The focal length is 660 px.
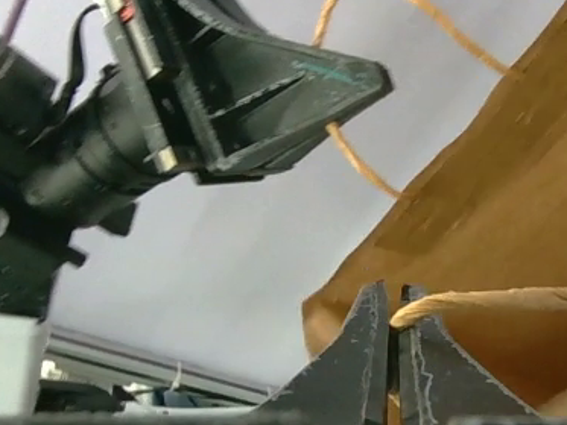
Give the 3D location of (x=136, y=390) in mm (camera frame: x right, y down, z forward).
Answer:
(-191, 238, 916)

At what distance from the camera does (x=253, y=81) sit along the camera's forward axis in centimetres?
30.3

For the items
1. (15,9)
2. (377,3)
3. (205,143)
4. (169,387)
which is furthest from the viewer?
(169,387)

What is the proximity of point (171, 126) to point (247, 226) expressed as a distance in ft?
1.776

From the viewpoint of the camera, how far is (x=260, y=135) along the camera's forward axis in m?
0.305

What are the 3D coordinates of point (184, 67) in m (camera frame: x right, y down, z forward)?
(-0.043, -0.065, 0.310)

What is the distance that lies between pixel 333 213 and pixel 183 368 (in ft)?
1.035

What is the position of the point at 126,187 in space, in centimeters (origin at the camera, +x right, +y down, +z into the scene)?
(-7.9, -1.3, 36.2)

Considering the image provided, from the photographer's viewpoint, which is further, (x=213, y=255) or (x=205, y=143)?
(x=213, y=255)

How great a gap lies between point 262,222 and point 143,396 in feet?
0.956

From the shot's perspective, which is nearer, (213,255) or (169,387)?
(213,255)

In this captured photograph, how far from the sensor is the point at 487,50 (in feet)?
2.457

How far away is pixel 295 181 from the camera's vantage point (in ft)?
2.690

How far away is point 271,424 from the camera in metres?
0.036

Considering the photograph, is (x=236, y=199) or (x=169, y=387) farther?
(x=169, y=387)

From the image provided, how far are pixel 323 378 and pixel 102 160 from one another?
27.7cm

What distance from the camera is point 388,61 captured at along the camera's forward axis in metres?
0.749

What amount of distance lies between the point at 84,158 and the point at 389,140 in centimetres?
51.4

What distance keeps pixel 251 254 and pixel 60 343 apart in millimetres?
263

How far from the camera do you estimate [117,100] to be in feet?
1.094

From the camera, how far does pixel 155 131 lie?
30.4 cm

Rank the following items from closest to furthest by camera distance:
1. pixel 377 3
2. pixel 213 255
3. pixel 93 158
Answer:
1. pixel 93 158
2. pixel 377 3
3. pixel 213 255

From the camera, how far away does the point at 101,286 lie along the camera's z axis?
2.841ft
